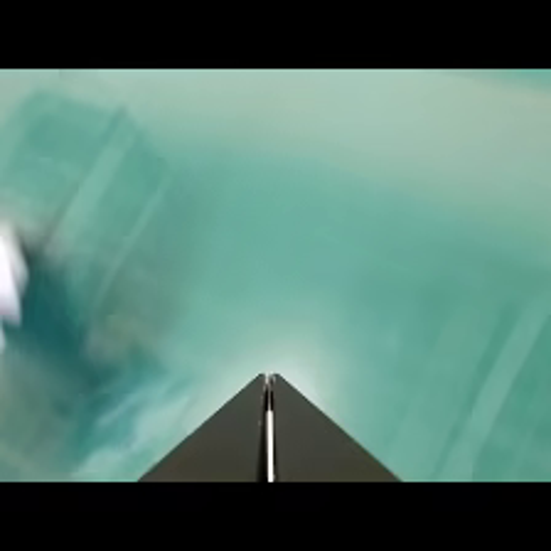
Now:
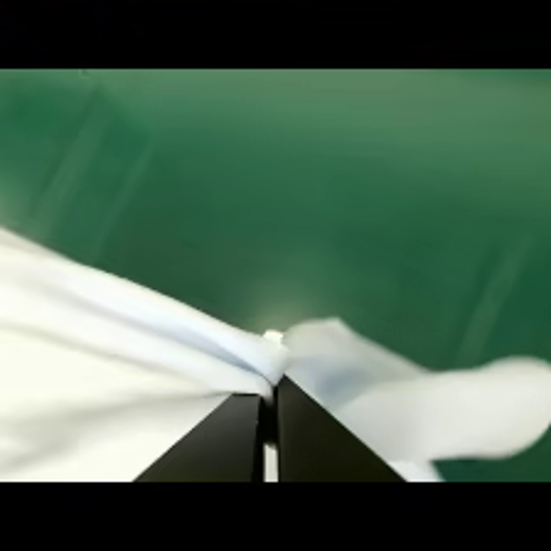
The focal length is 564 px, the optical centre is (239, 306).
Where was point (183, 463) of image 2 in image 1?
on the gripper
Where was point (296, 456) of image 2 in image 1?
on the gripper
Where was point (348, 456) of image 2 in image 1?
on the gripper
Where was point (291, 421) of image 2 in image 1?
on the gripper
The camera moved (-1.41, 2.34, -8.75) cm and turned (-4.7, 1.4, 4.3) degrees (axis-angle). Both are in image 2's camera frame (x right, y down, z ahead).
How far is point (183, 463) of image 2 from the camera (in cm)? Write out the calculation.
Same point in image 1: it moves with the camera, so can't triangulate
Depth by eye ≈ 11.0 cm
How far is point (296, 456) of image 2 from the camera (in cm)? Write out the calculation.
Same point in image 1: it moves with the camera, so can't triangulate
Depth by eye ≈ 11.6 cm
